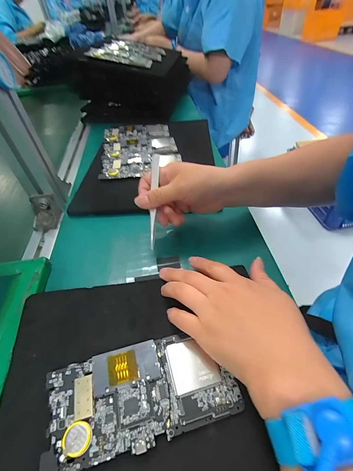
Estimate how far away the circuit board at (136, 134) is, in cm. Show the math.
Edges: (103, 135), (168, 129)
Real span parallel to the image plane ≈ 15.4 cm
Apparent span = √((168 − 103)² + (135 − 129)²) = 65 px
Focal length ≈ 240 px
Depth = focal length × real span / apparent span = 240 × 15.4 / 65 = 56.9 cm
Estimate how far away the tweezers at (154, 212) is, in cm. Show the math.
Edges: (155, 153), (152, 249)
Real span parallel to the image plane ≈ 12.7 cm
Apparent span = √((155 − 152)² + (249 − 153)²) = 96 px
Depth = focal length × real span / apparent span = 240 × 12.7 / 96 = 31.8 cm
